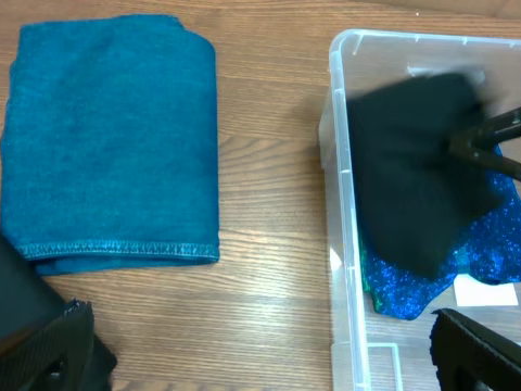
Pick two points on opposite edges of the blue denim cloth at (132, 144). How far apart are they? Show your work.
Physical size ≈ 22.2 cm
Opposite edges: (1, 146), (216, 143)
Size in pixels = √((216 - 1)² + (146 - 143)²) = 215 px
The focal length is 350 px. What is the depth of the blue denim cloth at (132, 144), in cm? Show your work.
Depth = focal length × physical size / size in pixels = 350 × 22.2 / 215 = 36.1 cm
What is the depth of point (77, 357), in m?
0.089
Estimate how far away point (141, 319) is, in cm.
36.7
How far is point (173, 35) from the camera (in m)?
0.415
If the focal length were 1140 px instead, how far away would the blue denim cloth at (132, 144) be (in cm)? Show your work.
Depth = focal length × physical size / size in pixels = 1140 × 22.2 / 215 = 117.7 cm
